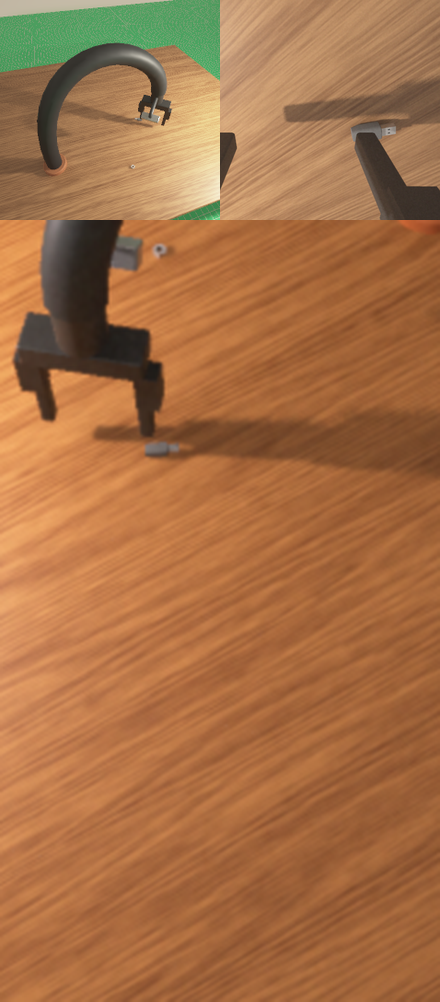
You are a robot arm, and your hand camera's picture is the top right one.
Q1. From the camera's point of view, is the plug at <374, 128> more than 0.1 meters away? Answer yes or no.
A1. yes

